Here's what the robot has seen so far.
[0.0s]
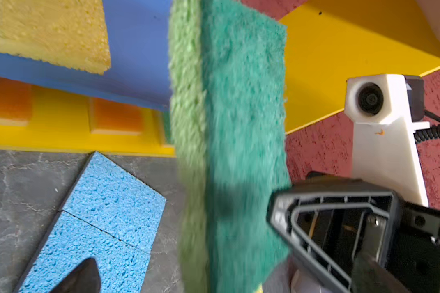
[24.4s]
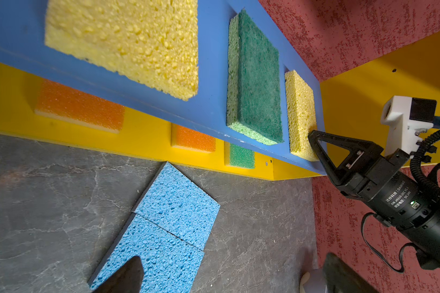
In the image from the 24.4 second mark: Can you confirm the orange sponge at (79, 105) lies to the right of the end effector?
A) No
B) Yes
A
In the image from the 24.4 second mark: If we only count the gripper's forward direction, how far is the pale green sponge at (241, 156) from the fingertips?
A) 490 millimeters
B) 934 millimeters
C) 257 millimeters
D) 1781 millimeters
C
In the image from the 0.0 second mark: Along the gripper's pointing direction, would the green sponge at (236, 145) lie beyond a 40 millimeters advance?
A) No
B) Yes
A
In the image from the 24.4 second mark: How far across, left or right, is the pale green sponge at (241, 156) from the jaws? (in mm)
19 millimeters to the right
